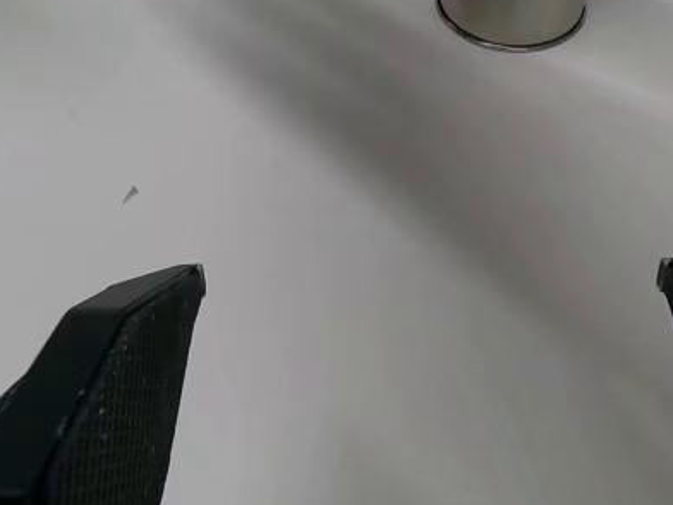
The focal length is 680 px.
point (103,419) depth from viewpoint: 2.7 inches
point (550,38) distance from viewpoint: 10.4 inches
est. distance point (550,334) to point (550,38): 5.3 inches
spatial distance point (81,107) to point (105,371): 8.2 inches
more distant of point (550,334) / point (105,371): Point (550,334)
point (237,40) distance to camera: 10.7 inches
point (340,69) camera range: 10.2 inches
